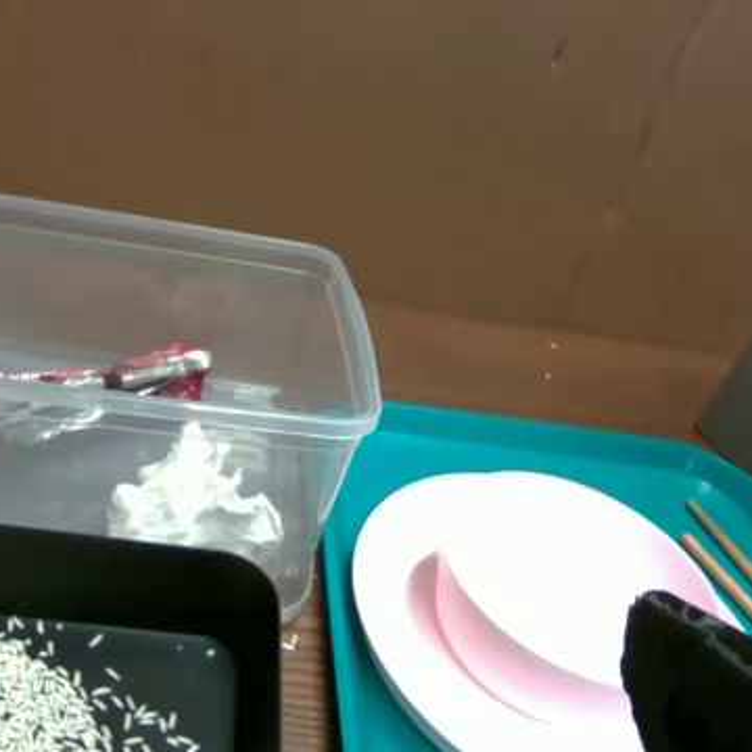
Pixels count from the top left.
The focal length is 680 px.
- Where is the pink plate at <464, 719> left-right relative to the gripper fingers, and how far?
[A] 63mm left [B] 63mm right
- B
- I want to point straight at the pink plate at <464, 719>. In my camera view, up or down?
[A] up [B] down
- B
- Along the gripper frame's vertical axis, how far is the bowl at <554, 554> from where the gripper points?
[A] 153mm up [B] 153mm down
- B
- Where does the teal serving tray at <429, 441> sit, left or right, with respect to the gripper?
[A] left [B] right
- B
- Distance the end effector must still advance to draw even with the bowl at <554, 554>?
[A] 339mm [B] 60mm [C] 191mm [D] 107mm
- C
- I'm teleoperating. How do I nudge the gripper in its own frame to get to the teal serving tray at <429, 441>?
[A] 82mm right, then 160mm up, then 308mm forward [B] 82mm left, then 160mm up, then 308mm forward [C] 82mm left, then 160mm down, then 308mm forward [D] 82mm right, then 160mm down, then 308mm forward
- D
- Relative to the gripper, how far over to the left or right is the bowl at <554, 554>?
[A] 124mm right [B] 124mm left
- A
